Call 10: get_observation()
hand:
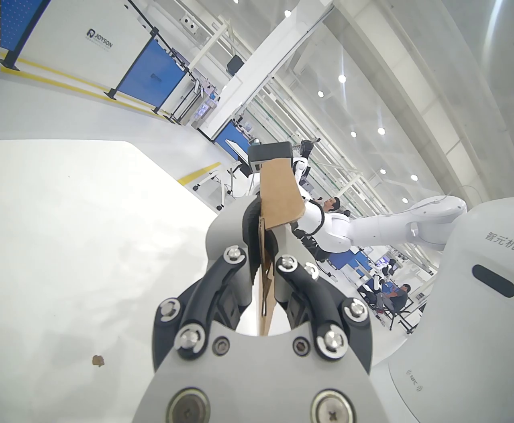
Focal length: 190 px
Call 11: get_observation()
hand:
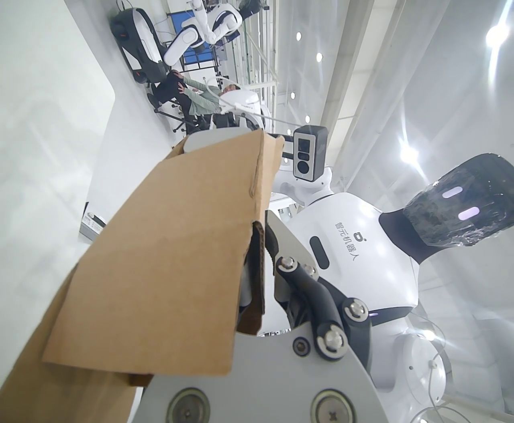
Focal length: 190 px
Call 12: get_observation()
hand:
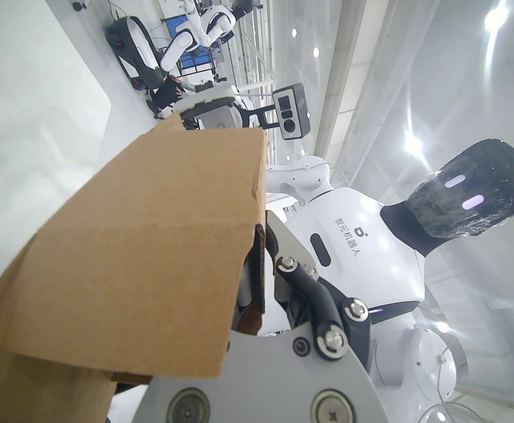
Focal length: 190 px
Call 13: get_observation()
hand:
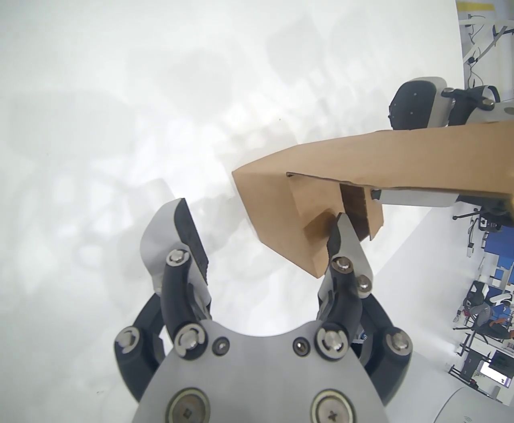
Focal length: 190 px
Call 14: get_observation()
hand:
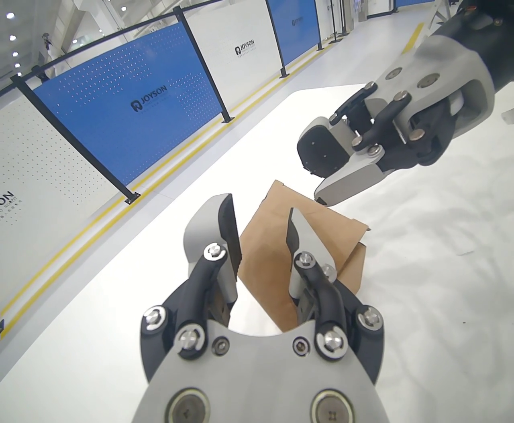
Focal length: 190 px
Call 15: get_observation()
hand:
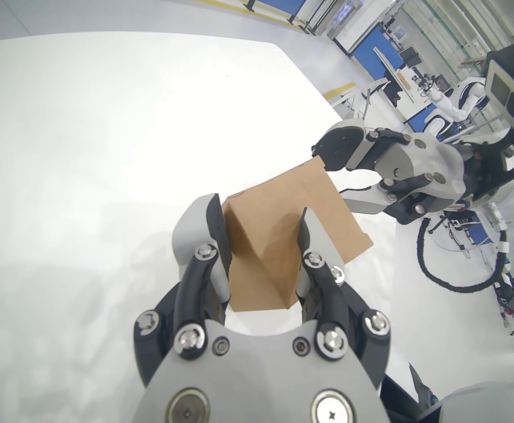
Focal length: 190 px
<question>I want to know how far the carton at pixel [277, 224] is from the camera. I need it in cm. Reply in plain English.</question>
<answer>It's roughly 12.7 centimetres from the lens.</answer>
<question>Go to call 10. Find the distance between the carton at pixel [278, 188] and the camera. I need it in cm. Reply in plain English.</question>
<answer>The camera is 12.5 centimetres from the carton at pixel [278, 188].</answer>
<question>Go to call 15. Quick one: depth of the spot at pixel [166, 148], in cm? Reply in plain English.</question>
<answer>Approximately 20.8 centimetres.</answer>
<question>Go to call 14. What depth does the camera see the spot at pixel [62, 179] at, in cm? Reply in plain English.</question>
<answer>Somewhere near 141.2 centimetres.</answer>
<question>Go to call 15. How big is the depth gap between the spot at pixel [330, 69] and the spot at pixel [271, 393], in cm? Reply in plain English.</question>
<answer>That's about 312.0 centimetres.</answer>
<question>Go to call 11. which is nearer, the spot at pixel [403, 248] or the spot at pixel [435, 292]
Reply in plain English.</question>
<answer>It's the spot at pixel [403, 248].</answer>
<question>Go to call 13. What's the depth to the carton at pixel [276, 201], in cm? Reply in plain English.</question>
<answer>Its depth is about 12.8 centimetres.</answer>
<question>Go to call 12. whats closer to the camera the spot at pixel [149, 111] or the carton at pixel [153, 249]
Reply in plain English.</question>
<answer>The carton at pixel [153, 249] is closer.</answer>
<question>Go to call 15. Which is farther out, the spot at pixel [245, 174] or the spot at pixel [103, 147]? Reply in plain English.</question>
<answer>That's the spot at pixel [245, 174].</answer>
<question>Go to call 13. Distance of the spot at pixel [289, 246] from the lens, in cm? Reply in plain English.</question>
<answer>Roughly 14.5 centimetres from the viewpoint.</answer>
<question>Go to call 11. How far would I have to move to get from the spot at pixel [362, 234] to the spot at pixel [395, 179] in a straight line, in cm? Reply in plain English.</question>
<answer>That's roughly 488.5 centimetres.</answer>
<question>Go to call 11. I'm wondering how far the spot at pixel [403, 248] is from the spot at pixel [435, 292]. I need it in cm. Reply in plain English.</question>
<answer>Best guess: 496.4 centimetres.</answer>
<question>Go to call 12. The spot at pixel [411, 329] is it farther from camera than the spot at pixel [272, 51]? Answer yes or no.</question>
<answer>no</answer>
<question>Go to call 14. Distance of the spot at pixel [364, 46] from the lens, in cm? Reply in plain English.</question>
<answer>Looks like 275.0 centimetres.</answer>
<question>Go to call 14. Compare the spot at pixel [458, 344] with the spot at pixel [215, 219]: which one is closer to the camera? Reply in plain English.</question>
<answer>The spot at pixel [215, 219] is nearer the lens.</answer>
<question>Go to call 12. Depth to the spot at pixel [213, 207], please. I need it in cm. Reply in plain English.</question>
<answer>Approximately 6.5 centimetres.</answer>
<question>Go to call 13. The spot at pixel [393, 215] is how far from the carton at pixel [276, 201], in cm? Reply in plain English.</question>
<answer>Around 30.5 centimetres, point to point.</answer>
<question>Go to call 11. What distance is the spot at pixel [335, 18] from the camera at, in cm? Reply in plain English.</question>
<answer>Its depth is about 375.3 centimetres.</answer>
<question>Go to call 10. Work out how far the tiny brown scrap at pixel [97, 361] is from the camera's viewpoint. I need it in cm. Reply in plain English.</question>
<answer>Depth: 19.0 centimetres.</answer>
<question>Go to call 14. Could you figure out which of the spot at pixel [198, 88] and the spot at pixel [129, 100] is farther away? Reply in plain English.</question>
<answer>The spot at pixel [198, 88].</answer>
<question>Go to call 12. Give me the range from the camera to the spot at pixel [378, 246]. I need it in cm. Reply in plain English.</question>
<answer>34.4 centimetres from the camera.</answer>
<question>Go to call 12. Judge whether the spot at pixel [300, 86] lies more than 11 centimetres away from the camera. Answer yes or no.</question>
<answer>yes</answer>
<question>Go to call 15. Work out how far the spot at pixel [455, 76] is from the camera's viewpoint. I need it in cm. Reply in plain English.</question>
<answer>368.2 centimetres.</answer>
